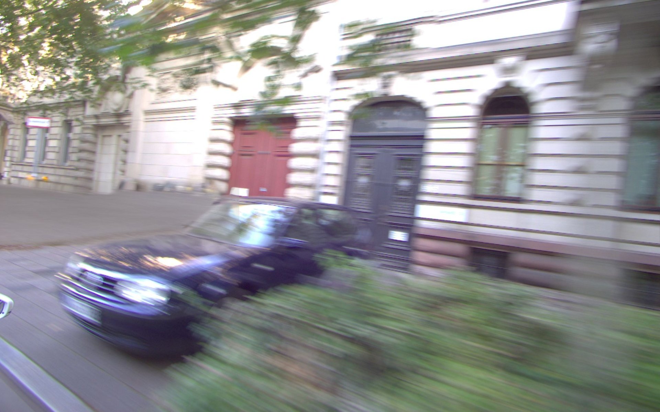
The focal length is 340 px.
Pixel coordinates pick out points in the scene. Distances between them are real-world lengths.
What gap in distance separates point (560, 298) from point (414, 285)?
2.57 meters

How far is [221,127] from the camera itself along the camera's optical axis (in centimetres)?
1092

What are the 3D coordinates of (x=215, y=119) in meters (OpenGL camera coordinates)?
(-3.75, 2.97, -10.93)

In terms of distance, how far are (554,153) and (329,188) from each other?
493 centimetres

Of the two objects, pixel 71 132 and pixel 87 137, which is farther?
pixel 71 132

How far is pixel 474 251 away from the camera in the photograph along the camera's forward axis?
739cm

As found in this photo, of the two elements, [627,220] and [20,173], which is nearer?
[627,220]

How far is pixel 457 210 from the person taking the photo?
283 inches

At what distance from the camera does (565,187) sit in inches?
247

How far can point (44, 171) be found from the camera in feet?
56.5

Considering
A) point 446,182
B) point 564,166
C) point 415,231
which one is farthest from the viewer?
point 415,231

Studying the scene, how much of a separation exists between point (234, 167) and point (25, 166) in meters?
15.5

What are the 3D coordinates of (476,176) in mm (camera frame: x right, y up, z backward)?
(3229, 828, -7555)

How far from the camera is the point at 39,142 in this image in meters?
18.0

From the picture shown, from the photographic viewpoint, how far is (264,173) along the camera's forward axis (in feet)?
34.0

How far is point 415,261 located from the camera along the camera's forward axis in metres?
7.51

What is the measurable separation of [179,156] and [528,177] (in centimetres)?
1066

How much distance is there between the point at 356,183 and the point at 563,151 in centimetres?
516

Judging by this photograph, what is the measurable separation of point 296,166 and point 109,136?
35.2ft

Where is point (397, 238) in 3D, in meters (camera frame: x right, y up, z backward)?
(1.60, -0.53, -8.24)

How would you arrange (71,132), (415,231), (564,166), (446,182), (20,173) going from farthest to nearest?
(20,173)
(71,132)
(415,231)
(446,182)
(564,166)

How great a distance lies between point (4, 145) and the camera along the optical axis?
20688 millimetres

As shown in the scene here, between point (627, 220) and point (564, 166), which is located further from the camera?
point (564, 166)
